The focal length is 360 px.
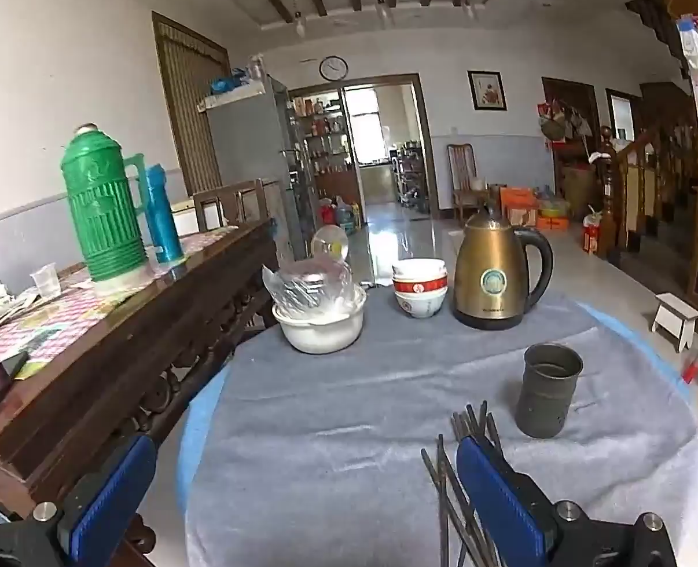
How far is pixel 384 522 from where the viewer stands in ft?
0.997

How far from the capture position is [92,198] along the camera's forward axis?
494 mm

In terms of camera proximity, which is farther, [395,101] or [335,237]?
[395,101]

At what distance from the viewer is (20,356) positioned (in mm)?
312

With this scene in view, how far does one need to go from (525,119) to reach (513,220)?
1608mm

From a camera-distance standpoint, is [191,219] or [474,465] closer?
[474,465]

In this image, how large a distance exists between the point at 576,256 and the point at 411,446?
322.2cm

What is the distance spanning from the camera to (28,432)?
23.0 centimetres

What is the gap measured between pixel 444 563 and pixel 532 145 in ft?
17.013

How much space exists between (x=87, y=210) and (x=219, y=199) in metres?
1.238

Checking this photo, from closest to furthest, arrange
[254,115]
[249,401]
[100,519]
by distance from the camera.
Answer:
[100,519], [249,401], [254,115]

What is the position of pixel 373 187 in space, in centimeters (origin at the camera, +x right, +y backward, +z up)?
(36.0, -494.1, 137.0)

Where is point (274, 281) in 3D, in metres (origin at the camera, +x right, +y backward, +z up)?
(-0.131, -0.621, 0.005)

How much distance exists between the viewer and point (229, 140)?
2.820 metres

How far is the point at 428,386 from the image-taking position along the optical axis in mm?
516

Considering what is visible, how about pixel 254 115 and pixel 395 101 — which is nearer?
pixel 254 115

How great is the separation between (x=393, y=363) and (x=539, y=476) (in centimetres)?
31.4

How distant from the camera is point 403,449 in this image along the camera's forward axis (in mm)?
402

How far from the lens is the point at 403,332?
684mm

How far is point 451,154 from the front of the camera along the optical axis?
14.261 feet

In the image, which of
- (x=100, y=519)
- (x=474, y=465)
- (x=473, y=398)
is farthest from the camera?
(x=473, y=398)

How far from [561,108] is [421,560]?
5.557 m

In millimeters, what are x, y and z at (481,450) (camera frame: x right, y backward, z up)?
(47, -104, -54)
